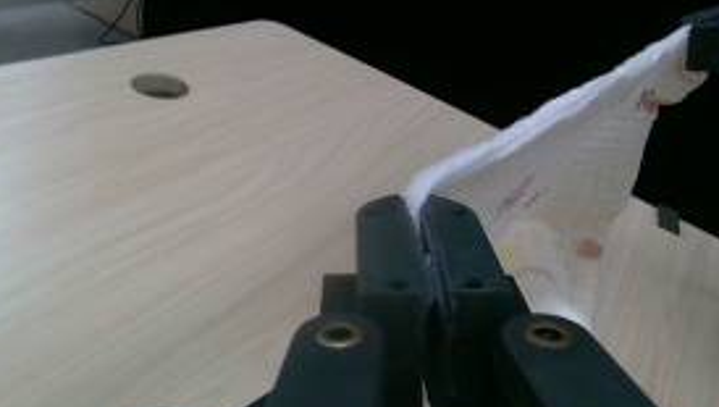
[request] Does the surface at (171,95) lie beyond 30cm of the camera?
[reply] Yes.
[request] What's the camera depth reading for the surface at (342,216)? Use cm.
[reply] 42cm.
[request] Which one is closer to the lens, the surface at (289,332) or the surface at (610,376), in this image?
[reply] The surface at (610,376).
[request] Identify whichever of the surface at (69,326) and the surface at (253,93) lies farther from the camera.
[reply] The surface at (253,93).
